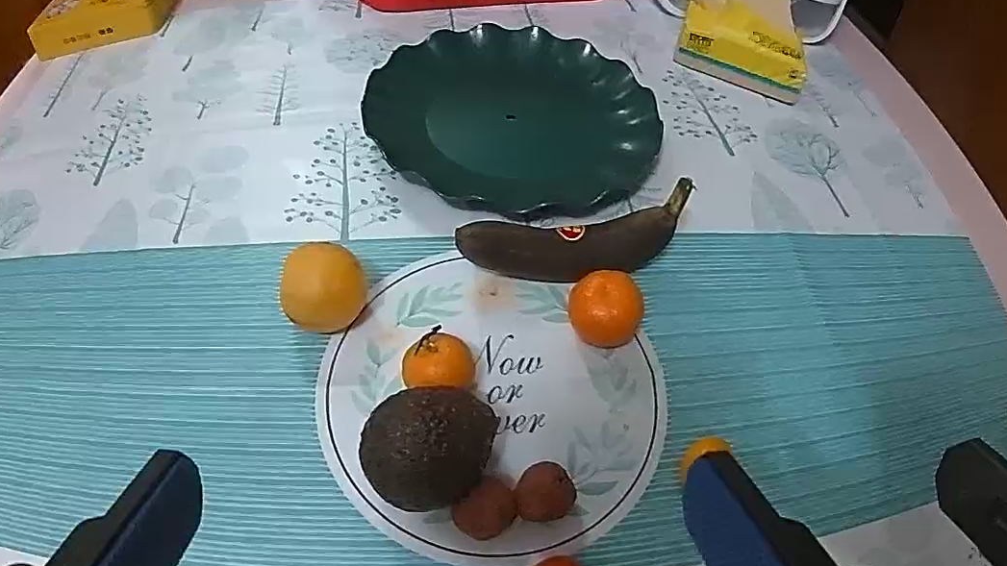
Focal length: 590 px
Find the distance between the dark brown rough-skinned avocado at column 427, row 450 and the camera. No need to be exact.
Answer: Depth: 26 cm.
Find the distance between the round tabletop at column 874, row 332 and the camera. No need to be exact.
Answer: Depth: 35 cm.
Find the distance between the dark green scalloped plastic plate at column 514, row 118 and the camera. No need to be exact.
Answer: Depth: 46 cm.
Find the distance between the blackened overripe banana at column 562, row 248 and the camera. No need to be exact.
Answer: Depth: 35 cm.
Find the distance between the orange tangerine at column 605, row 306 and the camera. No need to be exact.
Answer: Depth: 33 cm.
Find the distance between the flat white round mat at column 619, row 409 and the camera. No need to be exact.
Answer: Depth: 32 cm.
